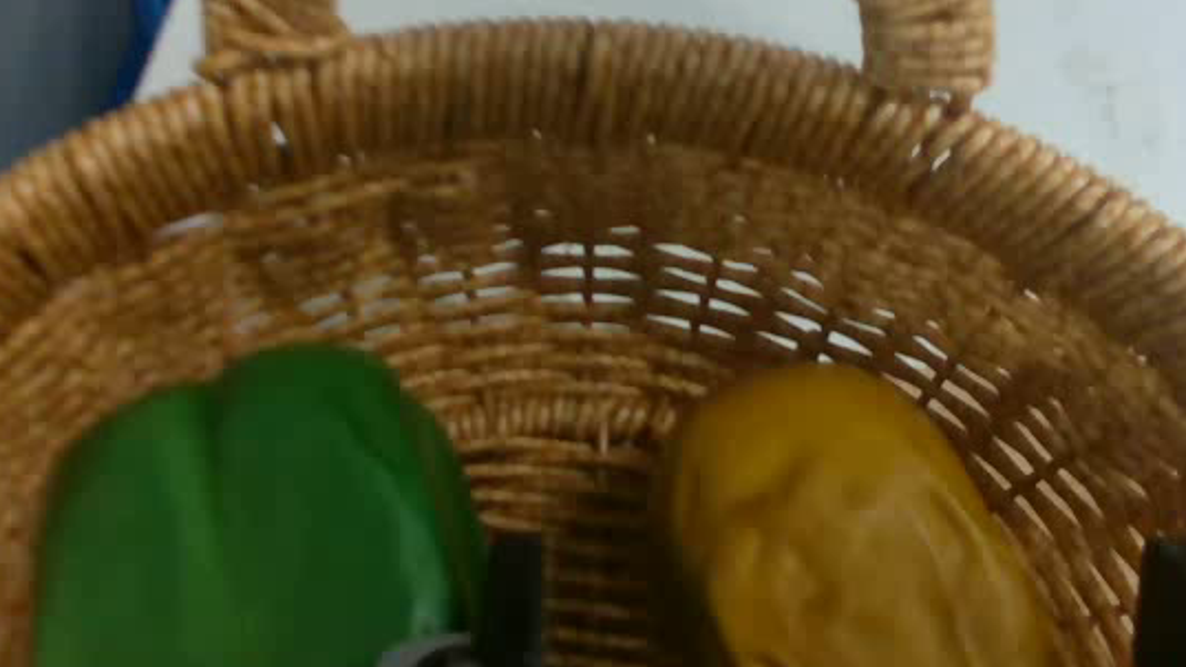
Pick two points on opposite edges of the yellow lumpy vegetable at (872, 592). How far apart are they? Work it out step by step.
True size ≈ 4.6 cm
Edge pixels: (722, 642), (1018, 545)
Size in pixels = √((1018 − 722)² + (642 − 545)²) = 311 px
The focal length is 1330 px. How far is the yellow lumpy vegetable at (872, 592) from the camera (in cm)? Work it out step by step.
Distance = focal length × true size ÷ size in pixels = 1330 × 4.6 ÷ 311 = 19.7 cm
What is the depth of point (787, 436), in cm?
19.6
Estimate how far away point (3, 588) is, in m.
0.229
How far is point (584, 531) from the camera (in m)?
0.245
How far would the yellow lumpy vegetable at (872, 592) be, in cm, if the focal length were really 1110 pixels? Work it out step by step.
Distance = focal length × true size ÷ size in pixels = 1110 × 4.6 ÷ 311 = 16.4 cm
